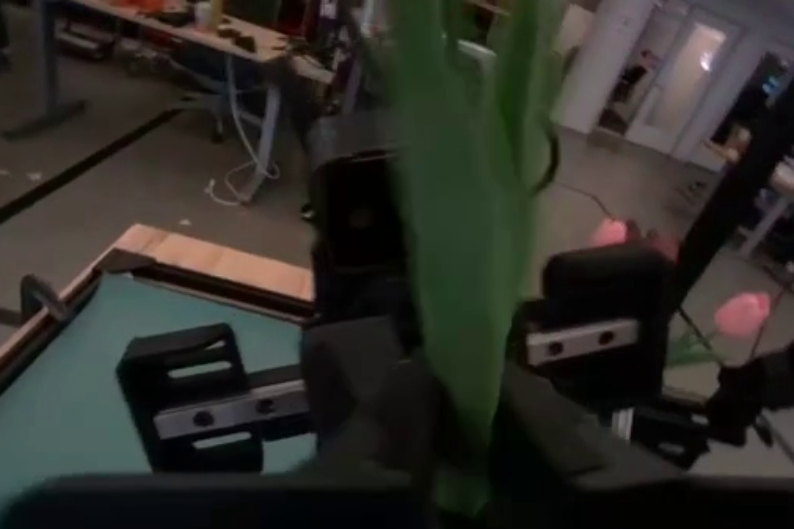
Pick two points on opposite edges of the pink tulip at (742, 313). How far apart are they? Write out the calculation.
True size ≈ 3.9 cm
Edges: (742, 294), (742, 336)
Size in pixels = 336 - 294 = 42 px
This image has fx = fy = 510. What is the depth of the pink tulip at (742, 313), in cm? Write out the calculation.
Depth = focal length * true size / size in pixels = 510 * 3.9 / 42 = 47.4 cm
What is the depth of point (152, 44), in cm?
420.3
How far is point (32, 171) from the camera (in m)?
2.428
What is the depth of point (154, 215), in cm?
246.4
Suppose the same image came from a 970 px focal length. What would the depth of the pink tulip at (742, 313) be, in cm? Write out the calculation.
Depth = focal length * true size / size in pixels = 970 * 3.9 / 42 = 90.1 cm
